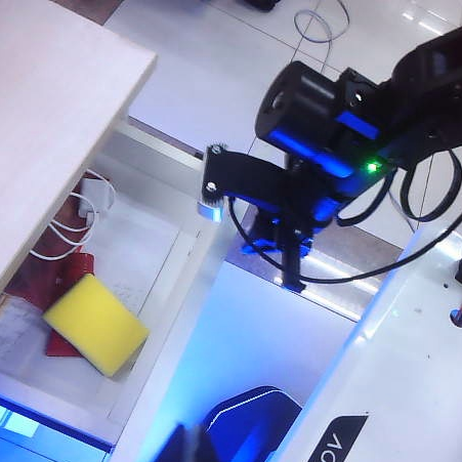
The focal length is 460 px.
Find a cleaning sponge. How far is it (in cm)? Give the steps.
Pixel: (87, 317)
Opposite edges: (66, 293), (129, 356)
Span in pixels = √((129 − 66)² + (356 − 293)²) = 89 px
Physical span ≈ 10.2 cm
Depth = focal length × physical span / span in pixels = 460 × 10.2 / 89 = 52.7 cm
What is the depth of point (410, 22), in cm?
201.3
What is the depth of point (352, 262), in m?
1.42
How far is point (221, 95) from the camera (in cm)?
157.6
